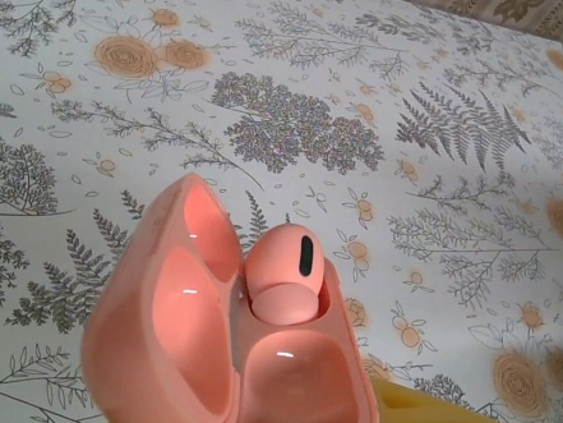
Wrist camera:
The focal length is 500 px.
What's the straight distance from the surface at x=172, y=286 over to the charging case located at x=292, y=413 (centimeters)?
2.5
Camera distance of the charging case located at x=292, y=413 (centimeters)?
7.1
Distance of the surface at x=516, y=292 from the lens (centimeters)?
34.1
Roughly how far is the surface at x=493, y=266 from the surface at x=226, y=8 in the actual scene (centimeters)?
28.7
How far is the surface at x=425, y=293 located from the surface at x=314, y=404 (centimeters)?
25.7
please estimate depth for the surface at x=226, y=8
Measure in centimeters.
40.5
13 centimeters: is the surface at x=425, y=293 farther than that from the camera?
yep
please estimate depth for the surface at x=172, y=286
Measure in centimeters.
6.8
